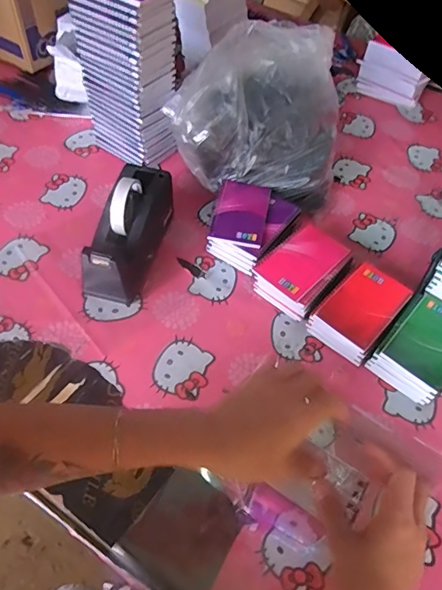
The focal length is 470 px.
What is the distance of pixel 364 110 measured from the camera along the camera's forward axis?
1.050 meters

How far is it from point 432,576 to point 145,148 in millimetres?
744

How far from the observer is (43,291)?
70.2 centimetres

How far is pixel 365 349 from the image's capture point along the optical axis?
62.3cm

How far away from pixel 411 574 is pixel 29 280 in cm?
61.0

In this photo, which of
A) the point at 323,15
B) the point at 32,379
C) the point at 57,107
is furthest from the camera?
the point at 323,15

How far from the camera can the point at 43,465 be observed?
35.0cm

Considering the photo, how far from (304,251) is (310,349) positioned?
142 millimetres

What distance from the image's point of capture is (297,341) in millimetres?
666

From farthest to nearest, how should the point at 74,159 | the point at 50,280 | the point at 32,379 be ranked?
the point at 74,159, the point at 50,280, the point at 32,379

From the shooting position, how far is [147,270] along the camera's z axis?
0.730m

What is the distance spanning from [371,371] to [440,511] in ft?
0.600

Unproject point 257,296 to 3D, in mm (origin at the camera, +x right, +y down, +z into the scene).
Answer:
(56, 2, 714)

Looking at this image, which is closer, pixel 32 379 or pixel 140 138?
pixel 32 379

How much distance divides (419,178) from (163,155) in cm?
49.2

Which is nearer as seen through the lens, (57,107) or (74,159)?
(74,159)

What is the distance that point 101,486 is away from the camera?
540mm

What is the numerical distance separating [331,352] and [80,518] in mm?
380

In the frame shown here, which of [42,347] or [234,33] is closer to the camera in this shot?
[42,347]

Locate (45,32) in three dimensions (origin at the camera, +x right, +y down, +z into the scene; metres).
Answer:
(-0.384, -0.574, 1.031)

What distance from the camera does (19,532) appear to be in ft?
4.328

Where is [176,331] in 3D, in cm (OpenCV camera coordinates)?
(-6.4, 5.1, 66.9)

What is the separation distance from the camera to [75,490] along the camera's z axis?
535 mm
